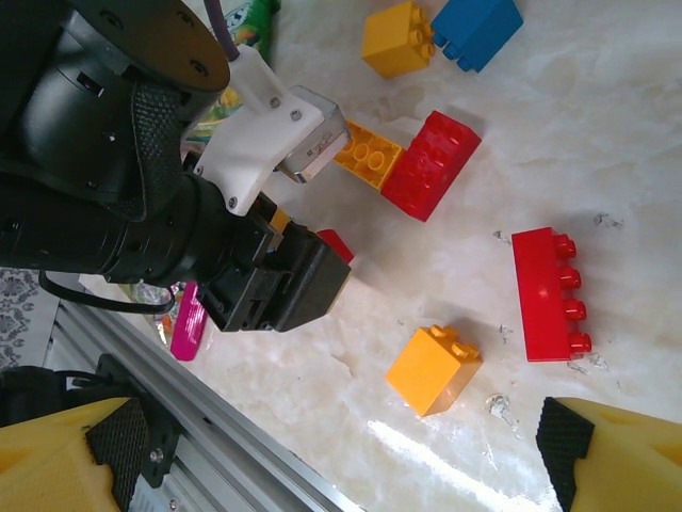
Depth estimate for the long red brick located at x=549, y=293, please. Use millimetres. Approximately 197 mm.
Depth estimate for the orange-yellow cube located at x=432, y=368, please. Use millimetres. Approximately 228 mm.
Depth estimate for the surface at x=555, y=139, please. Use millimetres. Approximately 236 mm.
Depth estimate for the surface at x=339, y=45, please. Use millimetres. Approximately 359 mm.
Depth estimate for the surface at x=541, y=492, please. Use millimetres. Approximately 213 mm.
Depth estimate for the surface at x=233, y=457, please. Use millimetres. Approximately 367 mm.
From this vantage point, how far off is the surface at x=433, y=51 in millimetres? The depth is 293 mm.
